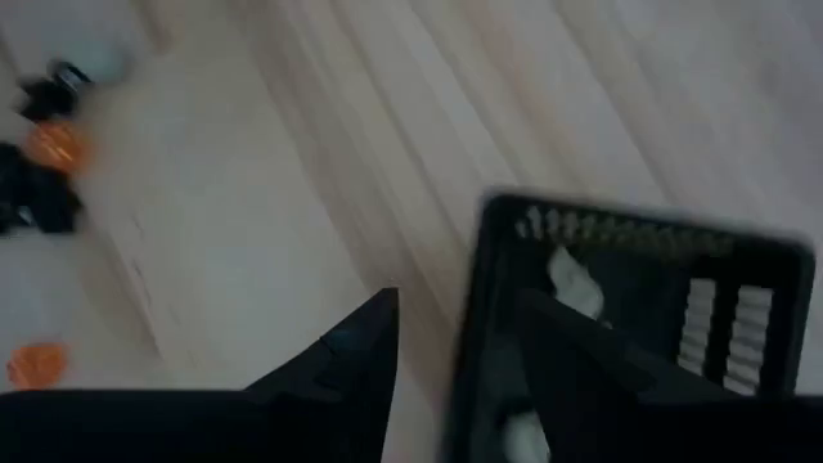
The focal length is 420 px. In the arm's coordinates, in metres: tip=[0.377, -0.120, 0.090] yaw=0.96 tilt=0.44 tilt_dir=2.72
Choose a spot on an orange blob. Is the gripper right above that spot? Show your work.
Orange blob: at (55, 145)
Where the gripper would land: (452, 287)
Offset right in the image ≈ -0.198 m
Offset up in the image ≈ 0.068 m
Image right, in the arm's axes = (cos(yaw), sin(yaw)) = (cos(0.96), sin(0.96)) = (0.574, 0.819)
Image up, in the arm's axes = (-sin(yaw), cos(yaw)) = (-0.819, 0.574)
Move = offset right * image right + offset up * image up = -0.198 * (0.574, 0.819) + 0.068 * (-0.819, 0.574) = (-0.169, -0.123) m
Target = tip + move = (0.377, -0.120) + (-0.169, -0.123) = (0.208, -0.243) m
Length of the move = sqrt((-0.169)^2 + (-0.123)^2) = 0.209 m
Lined up (within 0.02 m)? 0.209 >= 0.02, so no
